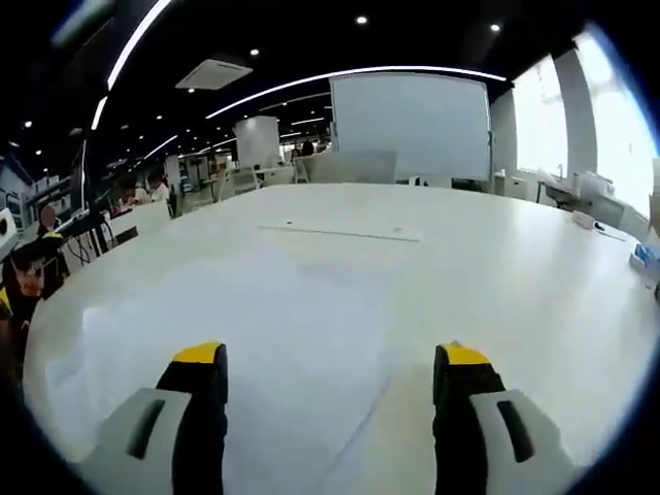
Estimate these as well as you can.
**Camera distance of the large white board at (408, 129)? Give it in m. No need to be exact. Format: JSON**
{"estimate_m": 0.97}

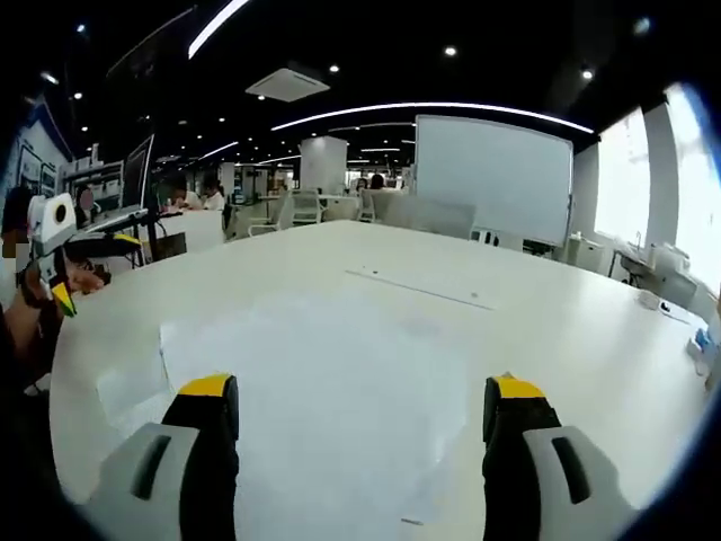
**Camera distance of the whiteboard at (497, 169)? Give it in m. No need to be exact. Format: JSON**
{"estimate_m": 0.98}

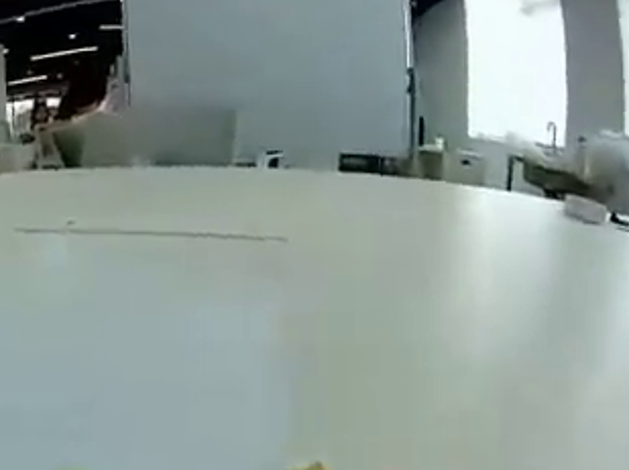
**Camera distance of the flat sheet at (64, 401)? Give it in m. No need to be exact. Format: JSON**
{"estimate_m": 0.15}

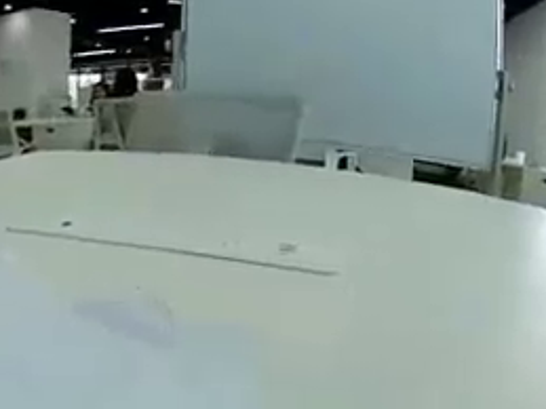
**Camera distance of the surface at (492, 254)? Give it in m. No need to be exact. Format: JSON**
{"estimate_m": 0.42}

